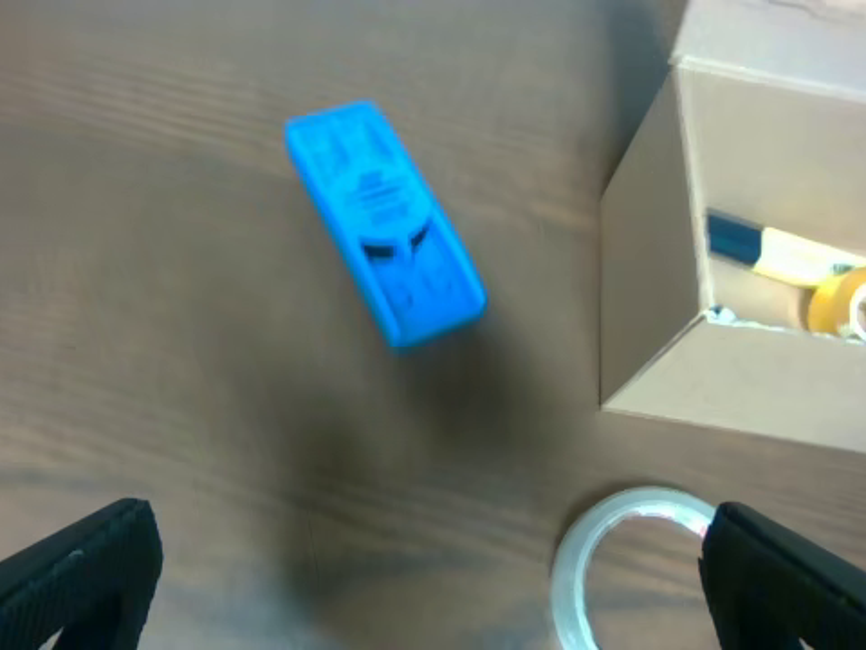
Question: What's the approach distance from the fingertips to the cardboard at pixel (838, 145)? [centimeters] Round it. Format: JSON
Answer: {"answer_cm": 23}

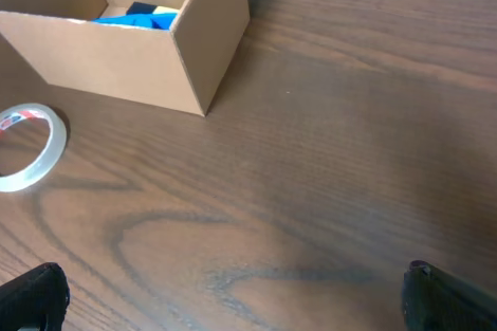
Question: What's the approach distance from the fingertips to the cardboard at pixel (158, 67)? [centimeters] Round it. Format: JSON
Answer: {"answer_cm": 21}

